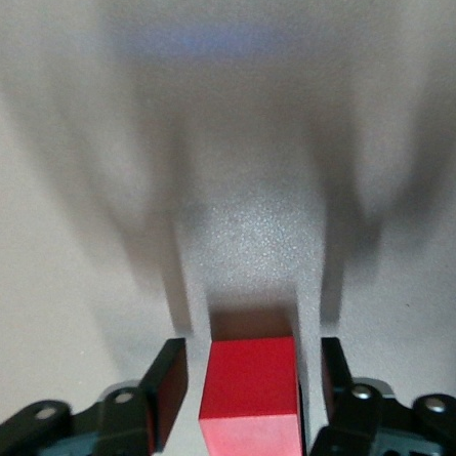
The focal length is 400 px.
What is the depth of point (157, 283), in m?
0.150
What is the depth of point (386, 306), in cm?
15.9
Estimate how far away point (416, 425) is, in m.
0.104
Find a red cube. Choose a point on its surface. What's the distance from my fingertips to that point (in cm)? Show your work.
Where the fingertips would meet: pixel (252, 356), depth ≈ 16.4 cm
Red cube: pixel (248, 388), depth ≈ 14.3 cm
Forward = object depth - fingertip depth = 14.3 - 16.4 = -2.1 cm
Right of the fingertips ≈ 0.0 cm
Down from the fingertips ≈ 0.4 cm
Total distance = √(forward² + right² + down²) = √((-2.1)² + 0.0² + 0.4²) = 2.1 cm
